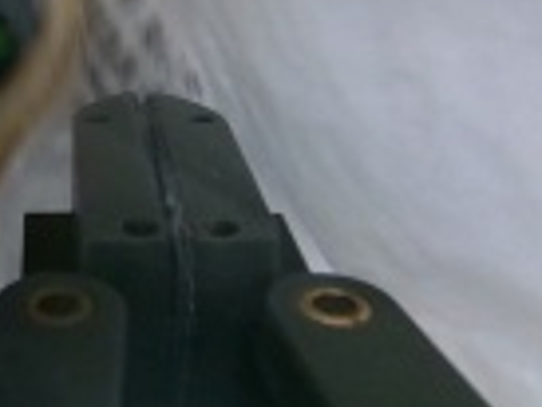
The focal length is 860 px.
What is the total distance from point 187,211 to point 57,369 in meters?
0.029

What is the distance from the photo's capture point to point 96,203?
8.8cm

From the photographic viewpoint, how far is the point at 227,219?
0.088 meters

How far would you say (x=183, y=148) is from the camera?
0.103 m

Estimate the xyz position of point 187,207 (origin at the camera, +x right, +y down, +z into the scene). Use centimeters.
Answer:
(-0.9, 0.0, 8.9)

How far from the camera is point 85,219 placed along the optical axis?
3.34 inches

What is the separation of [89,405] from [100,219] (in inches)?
1.09

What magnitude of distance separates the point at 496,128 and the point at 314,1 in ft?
0.139

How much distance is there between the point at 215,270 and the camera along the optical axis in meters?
0.085

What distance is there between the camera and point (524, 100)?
17.7cm

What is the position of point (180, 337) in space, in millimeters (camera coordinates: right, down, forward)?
(-9, 13, 85)

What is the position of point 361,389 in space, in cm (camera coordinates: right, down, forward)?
(0.6, 1.3, 6.7)

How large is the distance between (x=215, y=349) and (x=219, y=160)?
0.024 metres

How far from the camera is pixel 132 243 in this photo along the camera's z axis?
8.3cm

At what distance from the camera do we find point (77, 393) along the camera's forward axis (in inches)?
2.43

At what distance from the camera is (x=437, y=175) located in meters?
0.177

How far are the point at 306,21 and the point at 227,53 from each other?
0.63 inches

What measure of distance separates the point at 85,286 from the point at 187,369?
0.016m
